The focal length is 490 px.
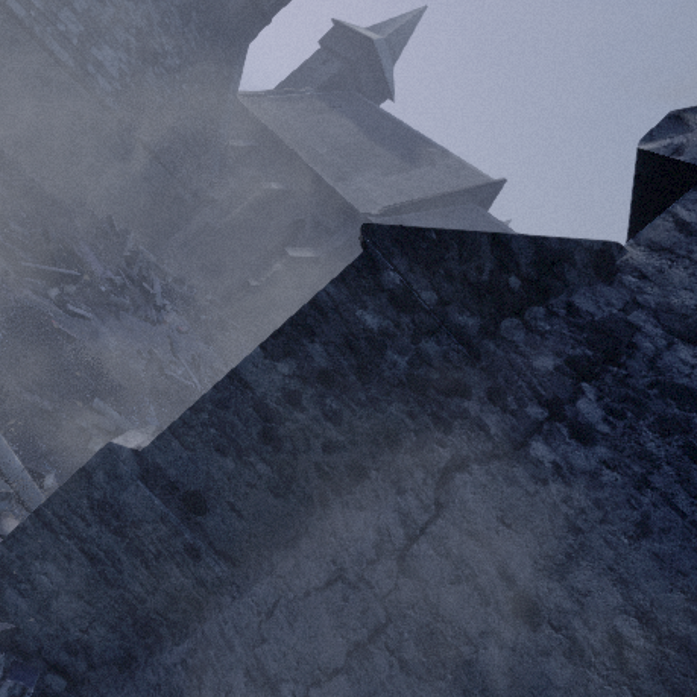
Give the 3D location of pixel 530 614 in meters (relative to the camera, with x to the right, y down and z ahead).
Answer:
(1.05, 1.54, 2.98)

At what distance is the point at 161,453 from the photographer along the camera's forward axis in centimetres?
365

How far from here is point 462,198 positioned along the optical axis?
2180 centimetres

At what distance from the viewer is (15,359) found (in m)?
6.53

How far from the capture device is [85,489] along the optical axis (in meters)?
3.66

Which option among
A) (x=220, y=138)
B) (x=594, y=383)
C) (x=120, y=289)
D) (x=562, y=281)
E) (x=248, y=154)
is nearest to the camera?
(x=594, y=383)

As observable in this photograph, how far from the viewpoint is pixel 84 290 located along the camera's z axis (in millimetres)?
10453

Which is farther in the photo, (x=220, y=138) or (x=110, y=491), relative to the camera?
(x=220, y=138)

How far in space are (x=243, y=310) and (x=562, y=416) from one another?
55.2 ft

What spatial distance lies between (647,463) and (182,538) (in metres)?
3.21

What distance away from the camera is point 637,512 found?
2.97 m

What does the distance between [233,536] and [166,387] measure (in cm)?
718

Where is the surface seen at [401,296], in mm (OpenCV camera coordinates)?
(382, -388, 3592)

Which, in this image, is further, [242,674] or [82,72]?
[82,72]

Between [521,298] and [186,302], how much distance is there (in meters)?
14.0

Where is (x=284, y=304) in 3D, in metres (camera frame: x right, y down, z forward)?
(-2.67, -1.85, 19.82)

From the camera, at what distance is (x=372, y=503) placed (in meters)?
3.57

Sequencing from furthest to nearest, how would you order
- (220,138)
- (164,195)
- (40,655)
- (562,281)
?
1. (220,138)
2. (164,195)
3. (40,655)
4. (562,281)

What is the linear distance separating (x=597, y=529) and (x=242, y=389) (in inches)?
97.2

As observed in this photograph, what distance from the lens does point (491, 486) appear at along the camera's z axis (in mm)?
3315

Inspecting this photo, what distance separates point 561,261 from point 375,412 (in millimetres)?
1712

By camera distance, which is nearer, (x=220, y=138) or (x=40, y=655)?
(x=40, y=655)

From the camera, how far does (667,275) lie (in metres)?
3.39
